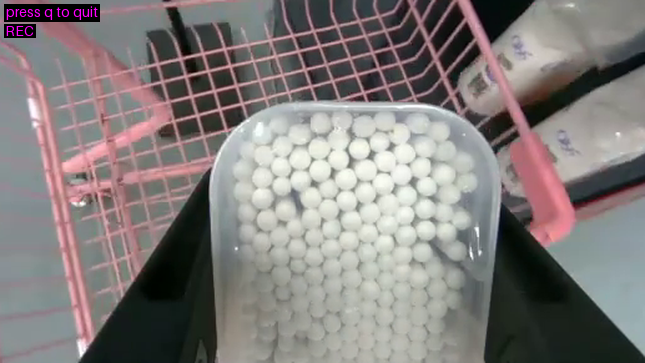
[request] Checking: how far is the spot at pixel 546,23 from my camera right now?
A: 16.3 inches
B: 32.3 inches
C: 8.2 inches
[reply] A
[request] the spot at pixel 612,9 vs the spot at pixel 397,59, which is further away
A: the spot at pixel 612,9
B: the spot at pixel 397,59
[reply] B
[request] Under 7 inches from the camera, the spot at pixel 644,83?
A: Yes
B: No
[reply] B
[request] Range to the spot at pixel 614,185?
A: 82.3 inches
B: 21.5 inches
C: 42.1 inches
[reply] B
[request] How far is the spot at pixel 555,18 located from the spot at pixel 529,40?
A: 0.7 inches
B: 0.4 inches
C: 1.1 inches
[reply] C
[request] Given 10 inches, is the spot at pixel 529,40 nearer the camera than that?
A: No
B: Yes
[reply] A
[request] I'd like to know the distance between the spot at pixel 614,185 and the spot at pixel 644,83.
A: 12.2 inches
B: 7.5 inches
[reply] B
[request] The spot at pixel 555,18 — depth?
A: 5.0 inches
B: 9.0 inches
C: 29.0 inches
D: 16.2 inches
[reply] D
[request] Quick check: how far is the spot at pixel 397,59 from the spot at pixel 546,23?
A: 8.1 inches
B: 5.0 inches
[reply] A
